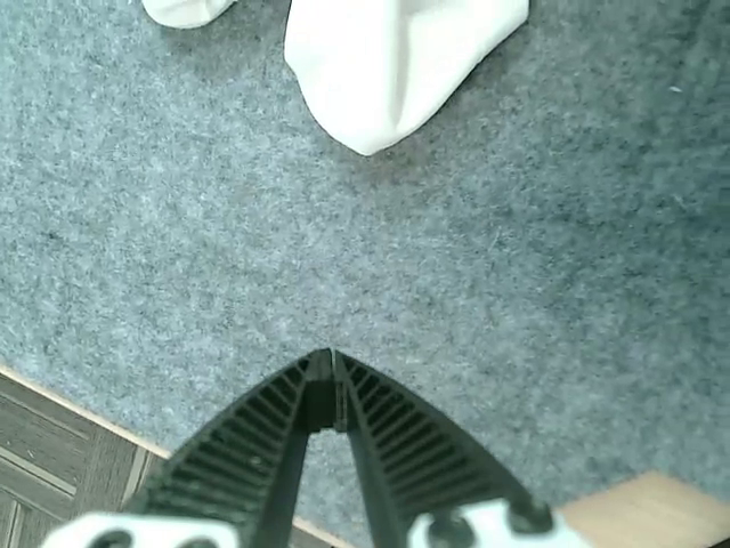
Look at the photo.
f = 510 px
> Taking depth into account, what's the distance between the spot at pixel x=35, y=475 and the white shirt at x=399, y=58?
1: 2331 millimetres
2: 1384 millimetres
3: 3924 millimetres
2: 1384 millimetres
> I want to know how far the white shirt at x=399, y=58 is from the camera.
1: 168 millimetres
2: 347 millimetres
1: 168 millimetres
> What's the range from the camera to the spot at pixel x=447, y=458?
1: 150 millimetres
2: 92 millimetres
2: 92 millimetres
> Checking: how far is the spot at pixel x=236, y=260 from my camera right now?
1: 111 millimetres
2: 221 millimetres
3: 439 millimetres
2: 221 millimetres
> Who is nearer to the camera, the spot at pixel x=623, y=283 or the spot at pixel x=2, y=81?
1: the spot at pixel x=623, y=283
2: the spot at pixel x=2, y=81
1: the spot at pixel x=623, y=283
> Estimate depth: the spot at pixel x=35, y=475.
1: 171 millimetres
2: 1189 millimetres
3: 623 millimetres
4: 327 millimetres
2: 1189 millimetres
